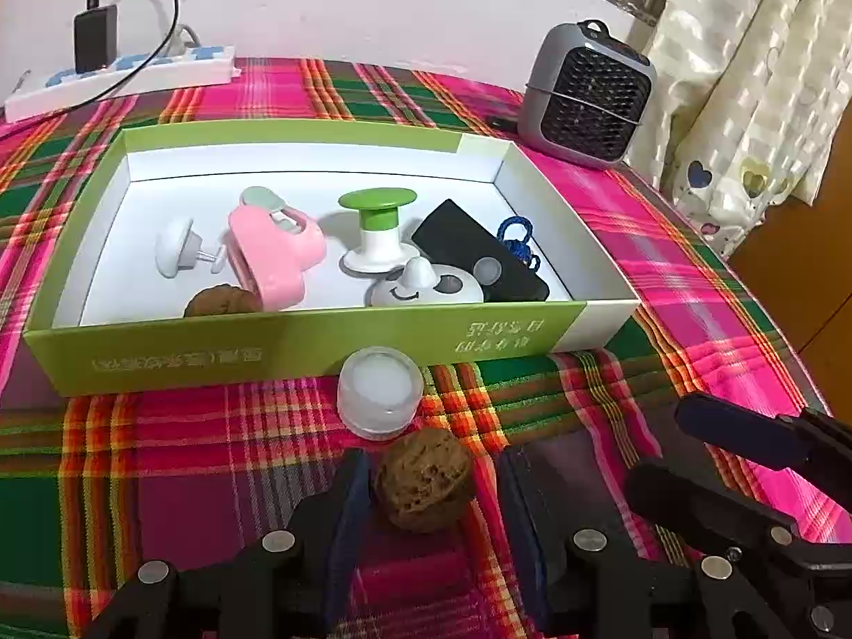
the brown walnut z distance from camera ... 10.9 centimetres
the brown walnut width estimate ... 2.7 centimetres
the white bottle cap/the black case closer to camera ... the white bottle cap
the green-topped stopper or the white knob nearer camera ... the white knob
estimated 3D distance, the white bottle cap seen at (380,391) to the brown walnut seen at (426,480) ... 3.5 centimetres
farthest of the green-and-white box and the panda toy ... the panda toy
